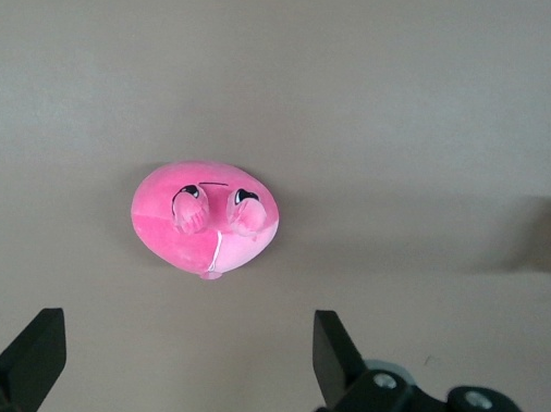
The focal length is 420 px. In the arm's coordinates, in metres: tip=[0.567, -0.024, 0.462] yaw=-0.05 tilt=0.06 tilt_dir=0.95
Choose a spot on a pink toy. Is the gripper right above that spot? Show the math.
Pink toy: pixel (204, 214)
Spot straight below the gripper: (197, 225)
Offset right in the image: about 0.007 m
Offset up in the image: about 0.011 m
Image right, in the arm's axes = (cos(yaw), sin(yaw)) = (cos(-0.05), sin(-0.05)) = (0.999, -0.050)
Image up, in the arm's axes = (-sin(yaw), cos(yaw)) = (0.050, 0.999)
Move = offset right * image right + offset up * image up = 0.007 * (0.999, -0.050) + 0.011 * (0.050, 0.999) = (0.008, 0.011) m
Goal = tip + move = (0.567, -0.024) + (0.008, 0.011) = (0.575, -0.013) m
Distance to move = sqrt(0.008^2 + 0.011^2) = 0.014 m
Lined up (within 0.02 m)? 0.014 < 0.02, so yes
